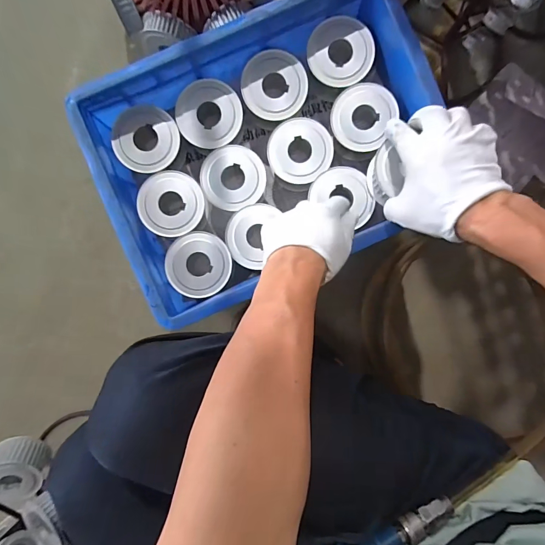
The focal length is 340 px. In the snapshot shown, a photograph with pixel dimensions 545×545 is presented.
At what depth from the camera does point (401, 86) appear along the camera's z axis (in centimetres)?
43.4

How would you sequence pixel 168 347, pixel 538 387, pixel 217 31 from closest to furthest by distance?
pixel 168 347 < pixel 217 31 < pixel 538 387

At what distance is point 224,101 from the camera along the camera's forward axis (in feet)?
1.448

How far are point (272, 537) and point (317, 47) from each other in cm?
49.8

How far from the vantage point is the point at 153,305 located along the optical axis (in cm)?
40.6

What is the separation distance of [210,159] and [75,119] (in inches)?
6.23

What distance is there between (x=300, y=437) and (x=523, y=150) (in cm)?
75.3

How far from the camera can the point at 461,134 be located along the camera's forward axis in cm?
33.5

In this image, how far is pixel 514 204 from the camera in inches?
11.89

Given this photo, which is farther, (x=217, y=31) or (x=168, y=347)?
(x=217, y=31)

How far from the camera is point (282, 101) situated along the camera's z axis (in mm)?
446

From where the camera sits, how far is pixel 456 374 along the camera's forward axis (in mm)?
673

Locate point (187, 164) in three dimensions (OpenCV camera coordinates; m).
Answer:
(-0.121, -0.154, 0.489)

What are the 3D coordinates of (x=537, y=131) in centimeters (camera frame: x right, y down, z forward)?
(52.1, -27.8, 67.6)

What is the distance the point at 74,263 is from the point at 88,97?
373 millimetres

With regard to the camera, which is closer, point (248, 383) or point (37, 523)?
point (248, 383)

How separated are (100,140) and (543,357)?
0.869 metres

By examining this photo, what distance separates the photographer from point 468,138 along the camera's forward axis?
0.330 metres

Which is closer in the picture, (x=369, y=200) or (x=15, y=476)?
(x=369, y=200)

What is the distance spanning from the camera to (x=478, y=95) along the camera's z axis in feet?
2.214

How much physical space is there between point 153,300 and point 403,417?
300mm

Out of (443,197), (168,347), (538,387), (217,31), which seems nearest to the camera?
(168,347)

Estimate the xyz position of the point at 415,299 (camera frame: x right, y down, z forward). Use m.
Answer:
(0.287, 0.055, 0.690)
